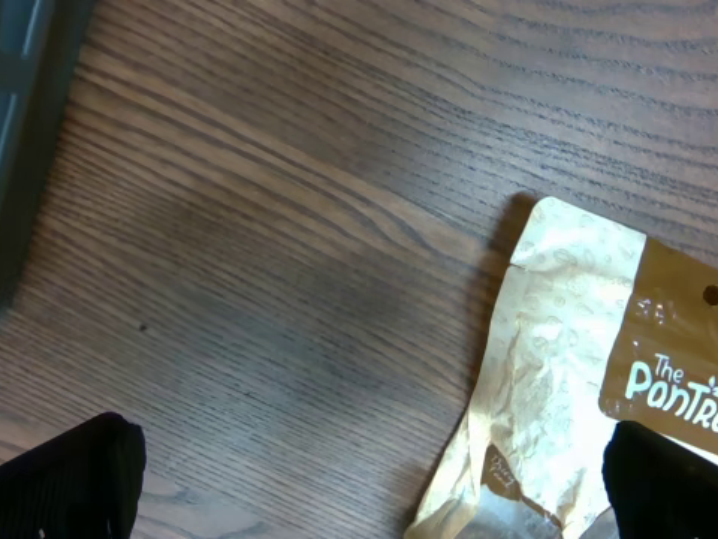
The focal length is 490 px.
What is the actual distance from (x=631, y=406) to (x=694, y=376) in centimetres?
2.8

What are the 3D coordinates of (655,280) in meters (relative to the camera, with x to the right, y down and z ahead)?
(0.110, 0.004, 0.176)

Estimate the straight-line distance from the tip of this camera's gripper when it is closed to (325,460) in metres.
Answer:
0.136

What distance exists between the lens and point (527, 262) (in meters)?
0.175

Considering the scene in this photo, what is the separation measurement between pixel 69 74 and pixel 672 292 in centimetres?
24.5

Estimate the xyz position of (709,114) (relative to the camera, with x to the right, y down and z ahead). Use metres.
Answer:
(0.135, -0.060, 0.182)

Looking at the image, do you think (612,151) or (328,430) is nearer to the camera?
(612,151)

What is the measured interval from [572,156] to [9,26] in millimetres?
190

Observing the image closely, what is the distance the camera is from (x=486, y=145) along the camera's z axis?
18.9cm

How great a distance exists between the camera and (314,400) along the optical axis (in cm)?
21.4

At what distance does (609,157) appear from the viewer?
7.37 inches

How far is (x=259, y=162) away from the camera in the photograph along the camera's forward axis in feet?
0.639

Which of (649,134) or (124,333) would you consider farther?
(124,333)

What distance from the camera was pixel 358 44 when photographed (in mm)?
184

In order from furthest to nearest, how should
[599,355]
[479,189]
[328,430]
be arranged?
[328,430] > [479,189] > [599,355]

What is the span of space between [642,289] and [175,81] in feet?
0.634

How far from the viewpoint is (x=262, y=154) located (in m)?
0.194

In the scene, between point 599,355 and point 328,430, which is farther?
point 328,430

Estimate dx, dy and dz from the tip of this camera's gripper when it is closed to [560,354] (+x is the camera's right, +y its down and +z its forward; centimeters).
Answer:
(7.1, -0.4, 7.6)

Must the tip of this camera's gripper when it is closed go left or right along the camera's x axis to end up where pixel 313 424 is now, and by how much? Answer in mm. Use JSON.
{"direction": "left", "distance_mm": 21}

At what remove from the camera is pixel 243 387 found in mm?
214

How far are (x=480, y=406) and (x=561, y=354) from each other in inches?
1.90

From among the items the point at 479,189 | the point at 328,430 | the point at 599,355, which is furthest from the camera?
the point at 328,430

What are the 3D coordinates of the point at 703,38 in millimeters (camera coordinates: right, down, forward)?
(129, -86, 177)

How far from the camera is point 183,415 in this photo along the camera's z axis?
21.9 cm

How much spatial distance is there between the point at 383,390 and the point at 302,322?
4.6 cm

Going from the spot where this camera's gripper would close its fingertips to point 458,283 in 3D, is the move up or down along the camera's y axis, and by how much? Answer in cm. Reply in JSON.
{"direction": "up", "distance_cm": 2.8}
